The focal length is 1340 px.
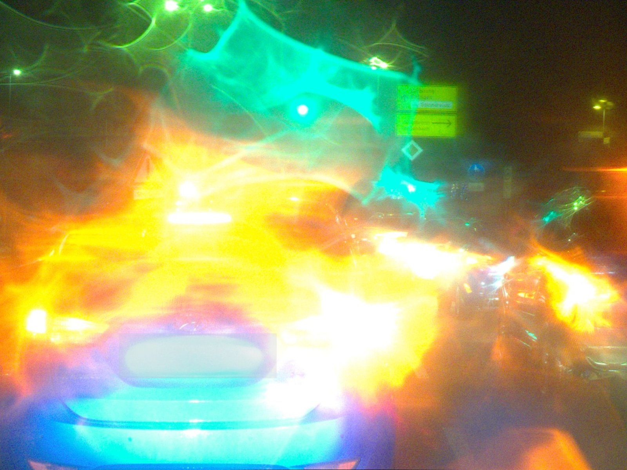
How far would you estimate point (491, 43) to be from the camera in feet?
162

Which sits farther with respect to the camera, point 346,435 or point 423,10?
point 423,10

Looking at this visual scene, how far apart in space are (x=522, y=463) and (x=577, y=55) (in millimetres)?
42486

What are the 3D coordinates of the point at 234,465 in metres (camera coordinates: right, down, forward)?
(-0.32, 0.94, 5.54)

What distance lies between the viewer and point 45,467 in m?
5.64

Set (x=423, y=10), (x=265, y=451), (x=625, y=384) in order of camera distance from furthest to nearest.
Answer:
(x=423, y=10), (x=625, y=384), (x=265, y=451)

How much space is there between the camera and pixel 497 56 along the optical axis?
49.4 m

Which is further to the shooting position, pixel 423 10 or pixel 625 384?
pixel 423 10

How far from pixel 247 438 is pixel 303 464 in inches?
10.0

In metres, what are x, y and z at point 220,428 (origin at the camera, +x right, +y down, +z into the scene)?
(-0.39, 0.80, 5.59)

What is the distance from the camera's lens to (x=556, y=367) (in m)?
10.7

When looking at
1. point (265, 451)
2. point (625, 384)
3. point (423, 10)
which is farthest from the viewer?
point (423, 10)

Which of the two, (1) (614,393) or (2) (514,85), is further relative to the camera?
(2) (514,85)

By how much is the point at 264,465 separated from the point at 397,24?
44798 mm

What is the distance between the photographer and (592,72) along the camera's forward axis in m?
48.3

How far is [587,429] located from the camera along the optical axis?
380 inches

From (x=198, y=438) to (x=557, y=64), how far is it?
148 ft

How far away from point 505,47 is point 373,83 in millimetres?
5019

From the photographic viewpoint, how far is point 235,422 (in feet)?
18.3

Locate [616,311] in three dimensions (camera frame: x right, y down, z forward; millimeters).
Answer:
(2207, 552, 9761)

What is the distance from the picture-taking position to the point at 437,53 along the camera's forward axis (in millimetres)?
49581

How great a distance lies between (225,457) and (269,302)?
2.17ft

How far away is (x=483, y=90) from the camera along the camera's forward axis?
163 ft
